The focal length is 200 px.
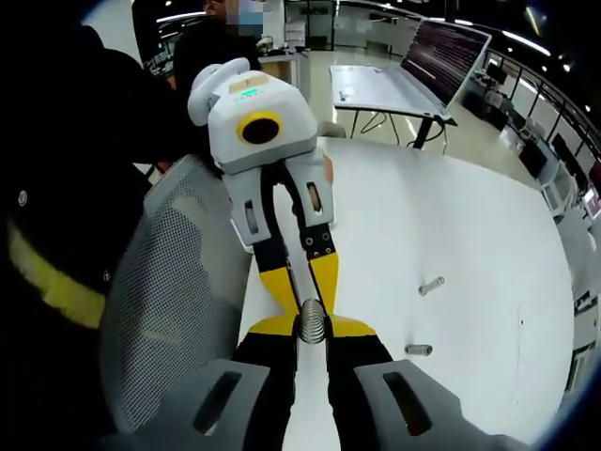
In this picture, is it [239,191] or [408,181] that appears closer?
[239,191]

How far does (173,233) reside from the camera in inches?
8.03

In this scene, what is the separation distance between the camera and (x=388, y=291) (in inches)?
10.78

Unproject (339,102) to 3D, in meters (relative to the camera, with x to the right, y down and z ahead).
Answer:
(0.060, -0.245, 0.325)

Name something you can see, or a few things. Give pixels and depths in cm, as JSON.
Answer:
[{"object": "spring", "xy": [314, 321], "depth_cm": 11.7}]

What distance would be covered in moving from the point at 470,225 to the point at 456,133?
2.84m

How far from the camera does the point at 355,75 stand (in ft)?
1.37

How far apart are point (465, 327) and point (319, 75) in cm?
385.4

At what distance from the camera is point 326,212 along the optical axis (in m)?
0.14

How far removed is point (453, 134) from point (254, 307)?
309.8 cm

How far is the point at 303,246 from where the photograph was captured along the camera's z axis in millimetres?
140

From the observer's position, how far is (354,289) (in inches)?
10.92

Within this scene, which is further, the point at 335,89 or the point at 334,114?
the point at 334,114

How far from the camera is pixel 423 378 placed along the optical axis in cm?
4.4

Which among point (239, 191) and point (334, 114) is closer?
point (239, 191)

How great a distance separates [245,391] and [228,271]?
0.881 feet

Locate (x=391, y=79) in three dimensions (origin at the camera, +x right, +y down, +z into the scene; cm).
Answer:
(23.2, -42.1, 40.3)

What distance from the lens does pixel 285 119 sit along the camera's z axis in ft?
0.34
